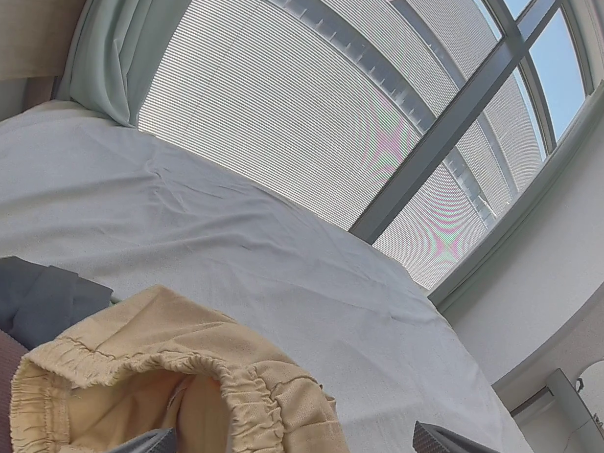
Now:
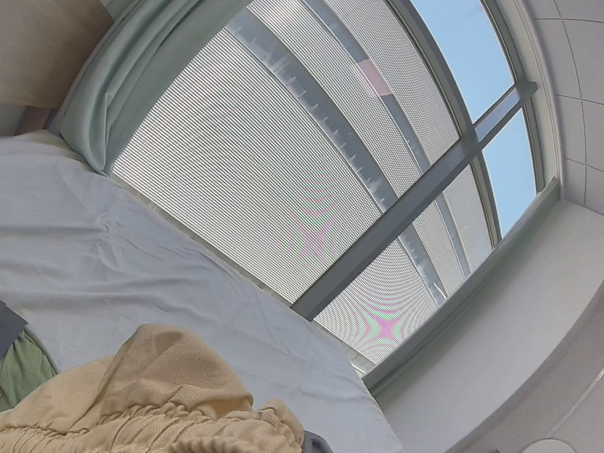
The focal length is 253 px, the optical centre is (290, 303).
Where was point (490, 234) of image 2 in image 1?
[544, 139]
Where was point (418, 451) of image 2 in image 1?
[488, 369]
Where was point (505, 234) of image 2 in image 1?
[559, 140]
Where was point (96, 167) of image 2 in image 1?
[121, 120]
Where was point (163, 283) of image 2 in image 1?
[235, 221]
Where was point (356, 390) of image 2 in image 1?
[429, 311]
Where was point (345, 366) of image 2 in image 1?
[413, 287]
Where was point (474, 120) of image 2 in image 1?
[515, 16]
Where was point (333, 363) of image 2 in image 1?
[404, 286]
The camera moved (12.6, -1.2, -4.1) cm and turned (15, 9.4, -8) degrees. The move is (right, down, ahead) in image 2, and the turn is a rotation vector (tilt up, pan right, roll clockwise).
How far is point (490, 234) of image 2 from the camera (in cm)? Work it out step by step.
In image 1: (544, 139)
Lens distortion: too large to triangulate
Depth by eye ≈ 182.9 cm
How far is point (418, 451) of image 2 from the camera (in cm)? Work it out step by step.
In image 1: (488, 369)
Lens distortion: too large to triangulate
Depth by eye ≈ 165.8 cm
